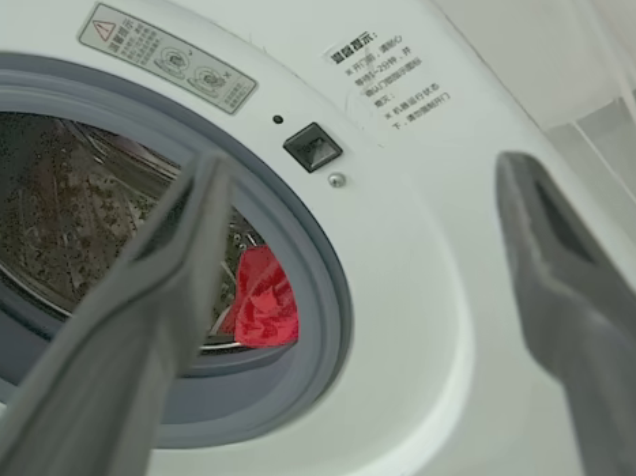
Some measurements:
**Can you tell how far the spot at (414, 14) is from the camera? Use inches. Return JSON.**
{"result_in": 10.0}

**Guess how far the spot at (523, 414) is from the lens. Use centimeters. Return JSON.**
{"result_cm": 42.0}

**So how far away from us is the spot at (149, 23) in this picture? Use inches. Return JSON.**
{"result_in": 11.8}

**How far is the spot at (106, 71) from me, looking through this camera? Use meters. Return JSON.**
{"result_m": 0.323}

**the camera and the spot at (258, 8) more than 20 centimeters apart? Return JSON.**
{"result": true}

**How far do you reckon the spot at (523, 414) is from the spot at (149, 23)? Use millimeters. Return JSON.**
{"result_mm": 311}

